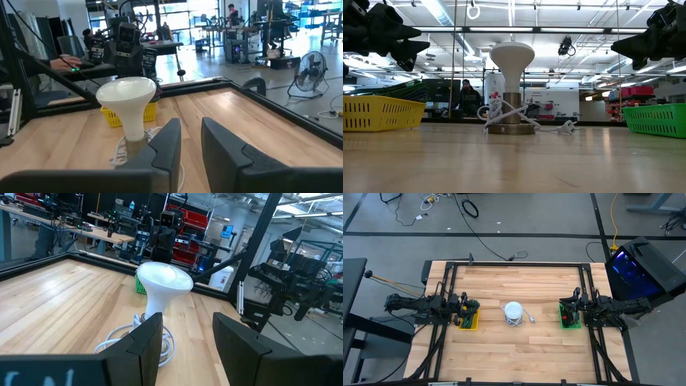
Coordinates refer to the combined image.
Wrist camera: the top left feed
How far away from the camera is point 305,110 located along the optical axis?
2477mm

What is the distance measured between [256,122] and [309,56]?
2827 millimetres

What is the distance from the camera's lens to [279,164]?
62 millimetres

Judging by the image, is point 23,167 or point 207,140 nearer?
point 207,140

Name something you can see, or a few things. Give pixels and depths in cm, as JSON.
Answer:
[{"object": "lamp", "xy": [128, 97], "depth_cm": 30.3}]

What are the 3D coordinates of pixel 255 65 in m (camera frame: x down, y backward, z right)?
(-0.697, -4.760, 1.930)

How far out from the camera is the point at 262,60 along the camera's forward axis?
15.584 feet

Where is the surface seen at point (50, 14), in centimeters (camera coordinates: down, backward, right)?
(-196.3, -491.4, -291.2)

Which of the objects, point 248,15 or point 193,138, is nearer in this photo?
point 193,138

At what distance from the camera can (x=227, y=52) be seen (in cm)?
541.5

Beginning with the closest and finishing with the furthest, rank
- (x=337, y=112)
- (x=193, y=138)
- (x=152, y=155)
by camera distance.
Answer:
1. (x=152, y=155)
2. (x=193, y=138)
3. (x=337, y=112)

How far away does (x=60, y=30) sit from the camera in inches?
195.03

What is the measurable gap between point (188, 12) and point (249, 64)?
6.524ft

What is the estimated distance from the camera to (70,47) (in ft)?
12.56

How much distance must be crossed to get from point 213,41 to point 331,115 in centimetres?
365.6

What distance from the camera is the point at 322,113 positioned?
2344mm

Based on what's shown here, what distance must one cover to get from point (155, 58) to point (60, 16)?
5.42 meters

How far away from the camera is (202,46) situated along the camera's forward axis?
5547 millimetres
